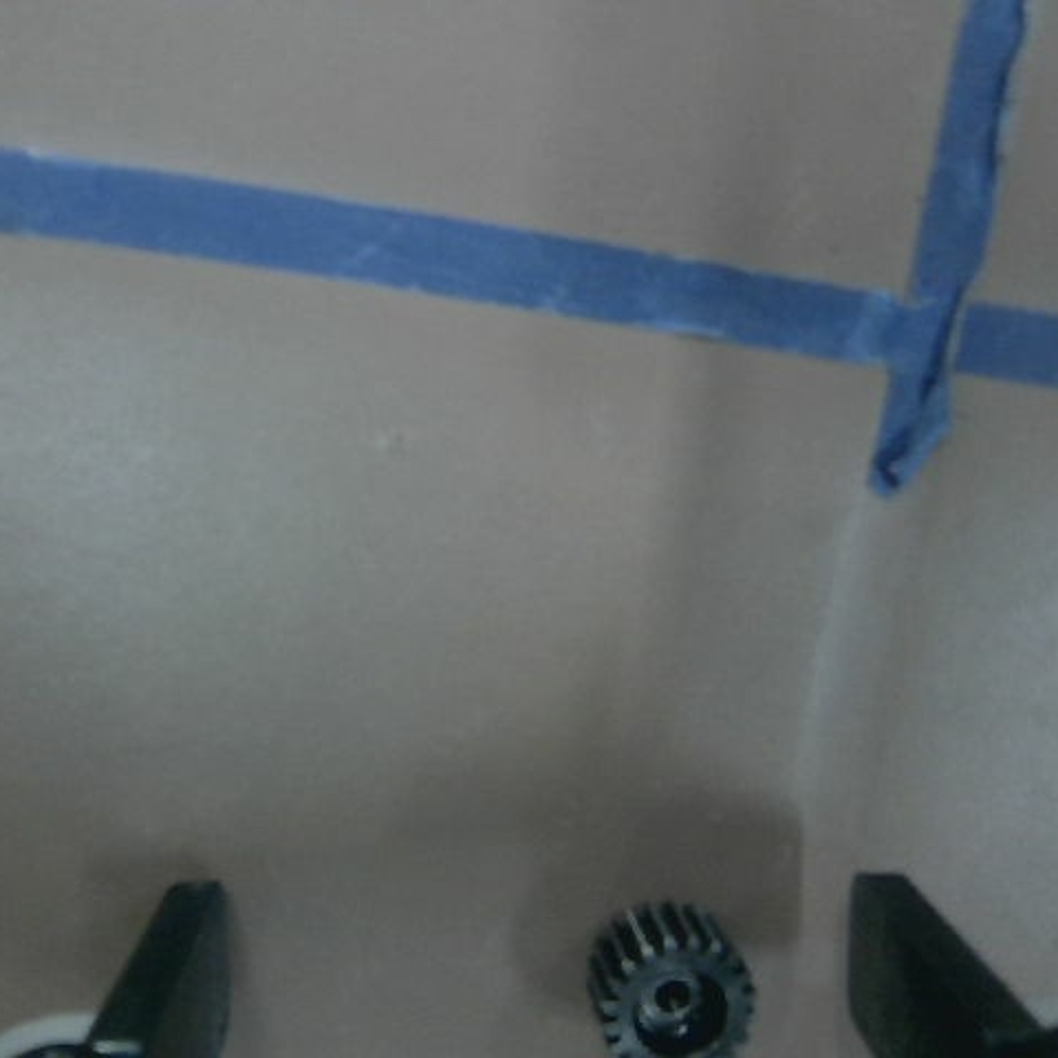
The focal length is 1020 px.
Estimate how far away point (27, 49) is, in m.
0.127
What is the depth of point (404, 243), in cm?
13.3
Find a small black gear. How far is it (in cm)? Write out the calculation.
Location: (668, 979)
Edges: (589, 979), (750, 979)
Apparent size = 750 - 589 = 161 px
True size ~ 2.2 cm
Depth = focal length * true size / apparent size = 1020 * 2.2 / 161 = 13.9 cm
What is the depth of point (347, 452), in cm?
13.6
